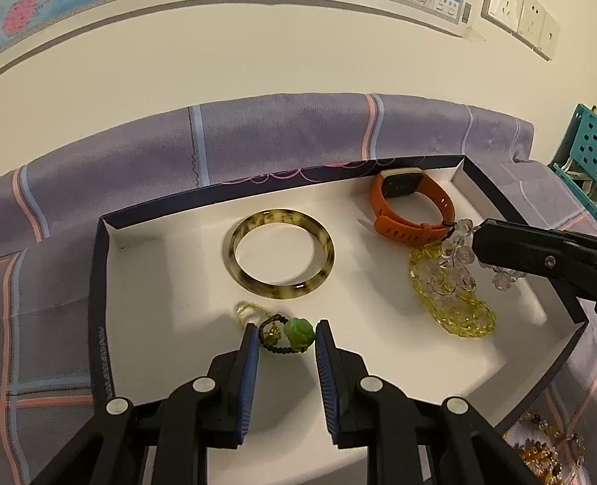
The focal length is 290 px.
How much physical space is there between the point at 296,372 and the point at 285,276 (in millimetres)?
55

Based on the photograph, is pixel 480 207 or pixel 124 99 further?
pixel 480 207

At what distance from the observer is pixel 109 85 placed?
165 millimetres

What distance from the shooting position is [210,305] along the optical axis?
0.146 meters

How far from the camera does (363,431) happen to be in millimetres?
64

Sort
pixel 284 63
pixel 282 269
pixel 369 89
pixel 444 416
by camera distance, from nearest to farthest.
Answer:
pixel 444 416
pixel 282 269
pixel 284 63
pixel 369 89

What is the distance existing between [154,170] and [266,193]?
0.108 m

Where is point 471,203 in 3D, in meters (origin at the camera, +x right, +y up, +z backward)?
(0.163, 0.039, -0.233)

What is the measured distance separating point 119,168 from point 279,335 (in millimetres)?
186

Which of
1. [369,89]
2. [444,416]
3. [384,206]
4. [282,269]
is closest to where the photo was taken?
[444,416]

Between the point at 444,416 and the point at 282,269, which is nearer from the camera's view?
the point at 444,416

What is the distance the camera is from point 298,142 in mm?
251

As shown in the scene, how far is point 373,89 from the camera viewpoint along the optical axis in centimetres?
26.3

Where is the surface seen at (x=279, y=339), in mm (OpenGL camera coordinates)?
(-9, -46, -130)

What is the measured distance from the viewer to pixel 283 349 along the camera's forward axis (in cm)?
12.6

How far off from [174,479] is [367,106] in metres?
0.298

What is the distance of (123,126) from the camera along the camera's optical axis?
0.626 feet

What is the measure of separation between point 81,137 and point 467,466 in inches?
11.78

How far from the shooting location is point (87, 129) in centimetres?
17.9

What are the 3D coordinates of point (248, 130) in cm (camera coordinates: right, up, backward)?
(-4.1, 9.5, -22.6)

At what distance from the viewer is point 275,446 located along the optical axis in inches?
4.15

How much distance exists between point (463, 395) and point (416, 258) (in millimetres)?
94

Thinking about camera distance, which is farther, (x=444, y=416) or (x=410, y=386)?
(x=410, y=386)
